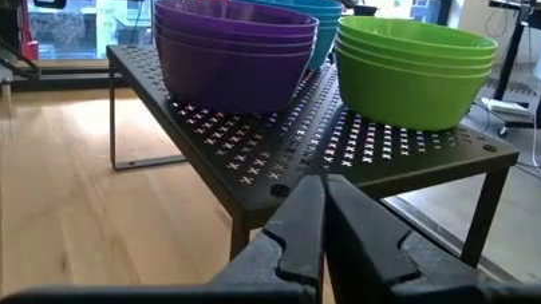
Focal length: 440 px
Q1. Estimate depth: the spot at <60, 231>.
a. 230 mm b. 383 mm c. 138 mm d. 638 mm
A1. b

Q2. Is the spot at <534, 130> nearer to the camera than the spot at <43, 235>, or the other way round?
a. the spot at <534, 130> b. the spot at <43, 235>
A2. b

Q3. Is it the case that the spot at <102, 22> is closer to the camera than the spot at <344, 119>?
a. Yes b. No
A3. b

Q4. is the spot at <327, 89> nearer to camera compared to the spot at <143, 138>
a. Yes b. No
A4. a

